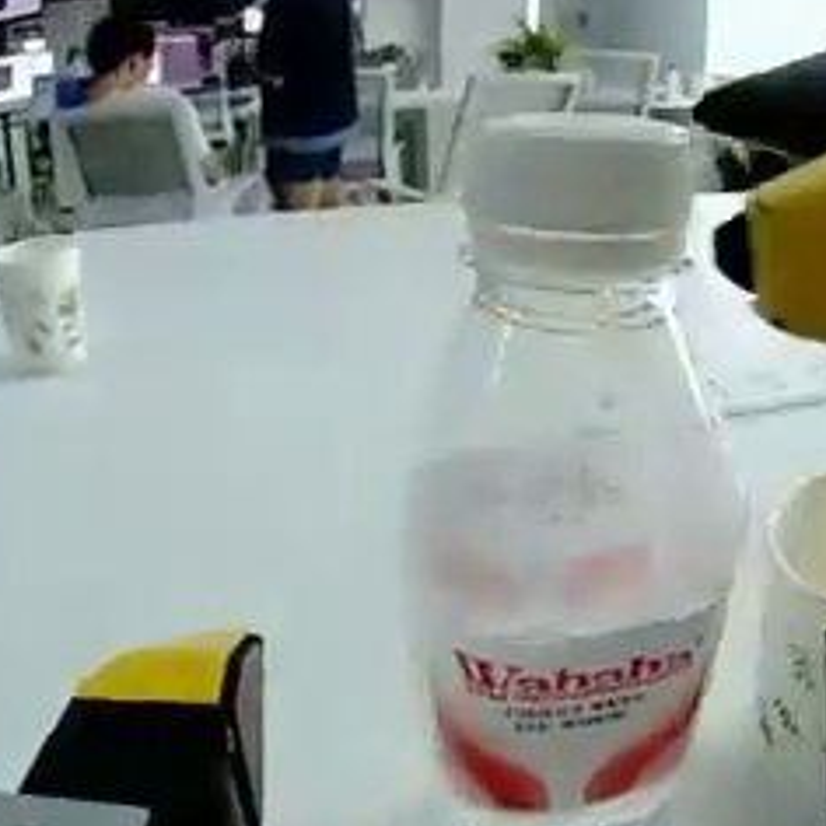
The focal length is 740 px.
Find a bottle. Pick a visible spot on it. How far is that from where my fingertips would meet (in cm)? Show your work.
Where the fingertips would meet: pixel (506, 611), depth ≈ 12.4 cm
Bottle: pixel (572, 512), depth ≈ 9.8 cm
Ahead = object depth - fingertip depth = 9.8 - 12.4 = -2.6 cm
Right of the fingertips ≈ 1.0 cm
Down from the fingertips ≈ -2.5 cm
Total distance = √(ahead² + right² + down²) = √((-2.6)² + 1.0² + (-2.5)²) = 3.7 cm
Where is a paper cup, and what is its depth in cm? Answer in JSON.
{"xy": [36, 271], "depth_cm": 40.4}
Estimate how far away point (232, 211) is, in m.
2.131
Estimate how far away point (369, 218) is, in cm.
84.6
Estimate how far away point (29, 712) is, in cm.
18.1
